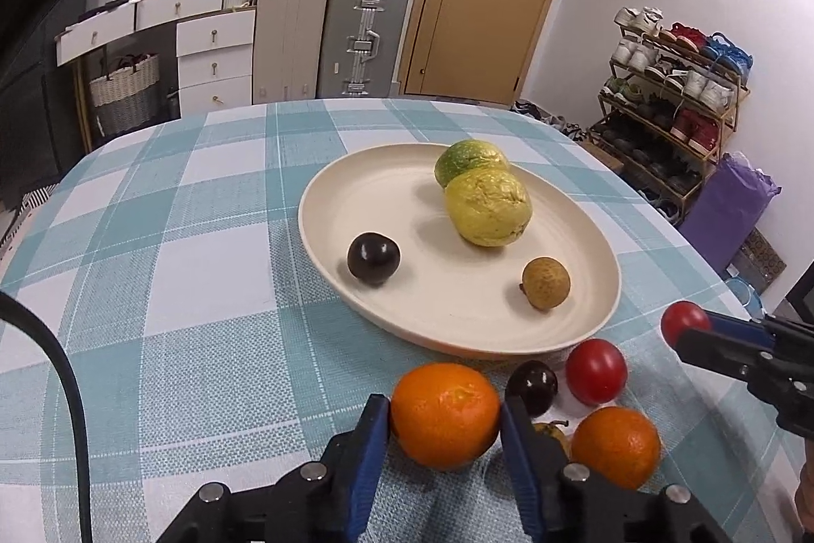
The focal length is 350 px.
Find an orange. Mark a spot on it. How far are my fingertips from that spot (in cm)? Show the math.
Where the fingertips would meet: at (443, 404), depth: about 13.1 cm
Orange: at (446, 422), depth: about 10.9 cm
Forward = object depth - fingertip depth = 10.9 - 13.1 = -2.2 cm
Right of the fingertips: about 0.1 cm
Down from the fingertips: about 0.0 cm
Distance = sqrt(forward^2 + right^2 + down^2) = sqrt((-2.2)^2 + 0.1^2 + 0.0^2) = 2.2 cm
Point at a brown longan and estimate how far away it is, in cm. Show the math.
Position in the image: (546, 284)
Edge pixels: (532, 260), (559, 304)
Size in pixels = sqrt((559 - 532)^2 + (304 - 260)^2) = 52 px
True size: about 2.8 cm
Distance from the camera = focal length * true size / size in pixels = 350 * 2.8 / 52 = 18.8 cm
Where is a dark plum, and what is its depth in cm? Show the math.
Position in the image: (374, 258)
Edge pixels: (349, 247), (396, 270)
Size in pixels = sqrt((396 - 349)^2 + (270 - 247)^2) = 52 px
True size: about 2.6 cm
Distance from the camera = focal length * true size / size in pixels = 350 * 2.6 / 52 = 17.5 cm
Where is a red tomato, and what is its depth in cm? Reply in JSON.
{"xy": [682, 319], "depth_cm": 14.9}
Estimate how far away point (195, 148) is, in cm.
24.8
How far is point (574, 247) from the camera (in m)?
0.238
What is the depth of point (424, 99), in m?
1.913
